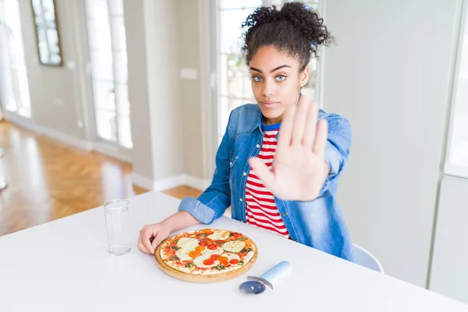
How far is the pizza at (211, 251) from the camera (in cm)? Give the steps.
Opposite edges: (155, 251), (255, 251)
Physical span across the line of sight ≈ 25.7 cm
Span in pixels = 255 - 155 = 100 px
Focal length ≈ 420 px
Distance = focal length · physical span / span in pixels = 420 · 25.7 / 100 = 107.9 cm
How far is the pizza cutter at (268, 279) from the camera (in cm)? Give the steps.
Opposite edges: (239, 288), (290, 265)
Physical span across the line of sight ≈ 12.9 cm
Span in pixels = √((290 - 239)² + (288 - 265)²) = 56 px
Distance = focal length · physical span / span in pixels = 420 · 12.9 / 56 = 96.8 cm
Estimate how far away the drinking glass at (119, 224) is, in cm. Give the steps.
Opposite edges: (115, 199), (120, 255)
Physical span across the line of sight ≈ 15.4 cm
Span in pixels = √((120 - 115)² + (255 - 199)²) = 56 px
Distance = focal length · physical span / span in pixels = 420 · 15.4 / 56 = 115.5 cm
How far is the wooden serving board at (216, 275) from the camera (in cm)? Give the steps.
Opposite edges: (155, 261), (257, 257)
Physical span across the line of sight ≈ 23.4 cm
Span in pixels = √((257 - 155)² + (261 - 257)²) = 102 px
Distance = focal length · physical span / span in pixels = 420 · 23.4 / 102 = 96.4 cm
